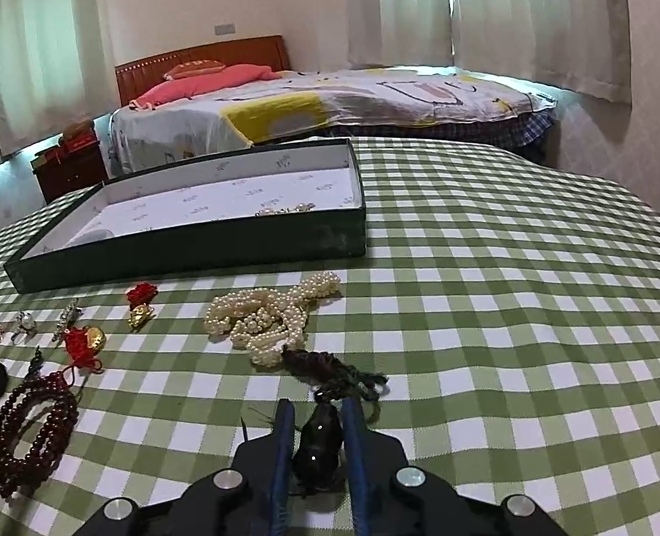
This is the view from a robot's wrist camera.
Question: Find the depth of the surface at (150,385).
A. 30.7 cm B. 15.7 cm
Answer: B.

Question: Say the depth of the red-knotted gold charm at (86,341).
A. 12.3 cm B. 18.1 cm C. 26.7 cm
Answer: B.

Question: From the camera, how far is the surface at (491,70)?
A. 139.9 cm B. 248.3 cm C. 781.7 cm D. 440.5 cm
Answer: A.

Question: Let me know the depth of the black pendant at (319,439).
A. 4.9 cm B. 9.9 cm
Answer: B.

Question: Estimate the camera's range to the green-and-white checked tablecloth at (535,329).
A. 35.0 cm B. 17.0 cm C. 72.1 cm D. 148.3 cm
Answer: B.

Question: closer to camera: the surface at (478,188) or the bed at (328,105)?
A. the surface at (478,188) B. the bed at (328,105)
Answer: A.

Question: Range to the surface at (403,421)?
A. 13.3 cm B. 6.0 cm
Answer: A.

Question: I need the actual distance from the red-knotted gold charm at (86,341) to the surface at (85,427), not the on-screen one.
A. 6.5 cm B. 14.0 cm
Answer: A.

